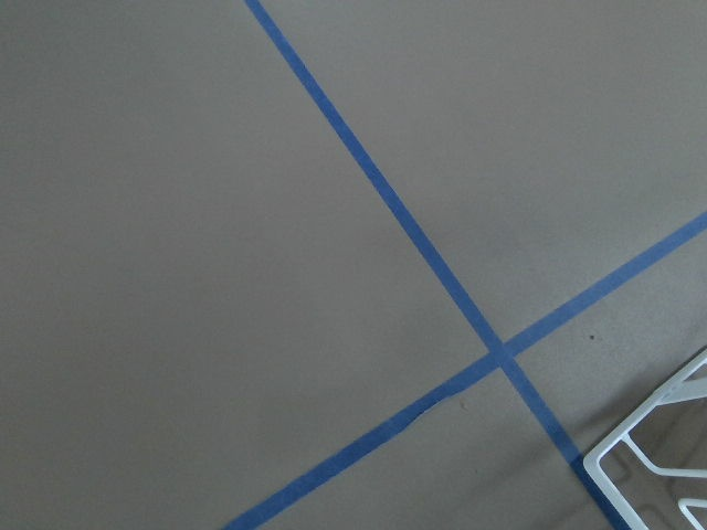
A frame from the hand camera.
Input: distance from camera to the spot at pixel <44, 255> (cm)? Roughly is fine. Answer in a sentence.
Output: In camera coordinates, the spot at pixel <44, 255> has a depth of 30 centimetres.
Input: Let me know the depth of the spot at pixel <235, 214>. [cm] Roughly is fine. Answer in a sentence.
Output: From the viewpoint of this photo, the spot at pixel <235, 214> is 32 centimetres away.
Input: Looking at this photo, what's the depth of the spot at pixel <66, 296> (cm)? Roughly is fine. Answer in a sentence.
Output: In this image, the depth of the spot at pixel <66, 296> is roughly 29 centimetres.
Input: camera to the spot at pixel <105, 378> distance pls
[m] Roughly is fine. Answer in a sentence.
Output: From the viewpoint of this photo, the spot at pixel <105, 378> is 0.28 metres away.
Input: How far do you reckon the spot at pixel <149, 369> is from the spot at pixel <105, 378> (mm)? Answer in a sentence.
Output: Measured point to point, the spot at pixel <149, 369> and the spot at pixel <105, 378> are 23 millimetres apart.
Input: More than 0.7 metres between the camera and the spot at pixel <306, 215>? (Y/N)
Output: N
